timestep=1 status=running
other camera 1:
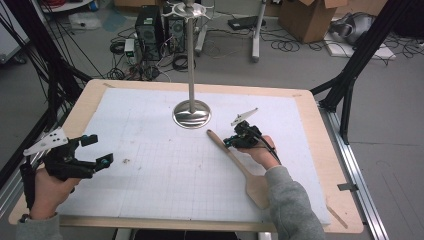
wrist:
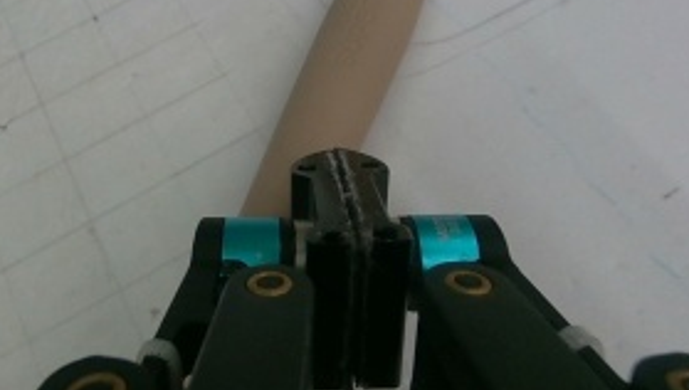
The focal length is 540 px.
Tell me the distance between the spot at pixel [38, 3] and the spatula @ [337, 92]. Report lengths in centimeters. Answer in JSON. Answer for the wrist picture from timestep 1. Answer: {"estimate_cm": 10.0}
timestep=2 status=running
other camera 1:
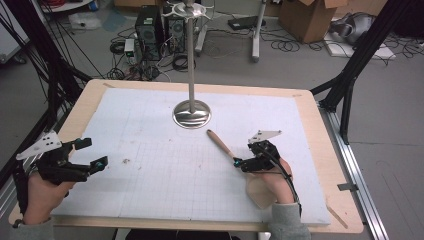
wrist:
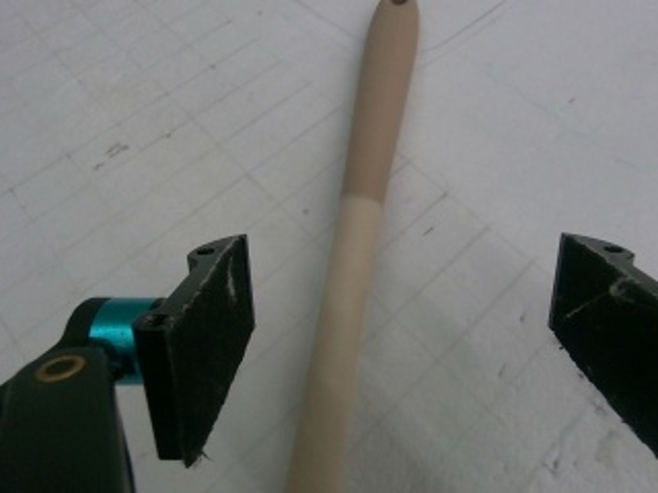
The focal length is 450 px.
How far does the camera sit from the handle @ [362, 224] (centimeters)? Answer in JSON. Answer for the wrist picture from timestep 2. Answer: {"estimate_cm": 15.7}
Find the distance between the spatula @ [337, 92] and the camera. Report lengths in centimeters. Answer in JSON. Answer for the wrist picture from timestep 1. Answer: {"estimate_cm": 12.2}
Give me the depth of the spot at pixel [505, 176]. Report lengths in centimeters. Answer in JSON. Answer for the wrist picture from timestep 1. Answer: {"estimate_cm": 13.0}
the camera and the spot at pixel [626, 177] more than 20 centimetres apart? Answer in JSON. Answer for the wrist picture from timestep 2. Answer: {"estimate": false}
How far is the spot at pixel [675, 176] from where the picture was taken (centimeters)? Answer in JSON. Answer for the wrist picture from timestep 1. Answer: {"estimate_cm": 13.1}
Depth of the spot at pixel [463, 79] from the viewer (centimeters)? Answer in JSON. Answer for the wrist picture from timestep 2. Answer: {"estimate_cm": 18.8}
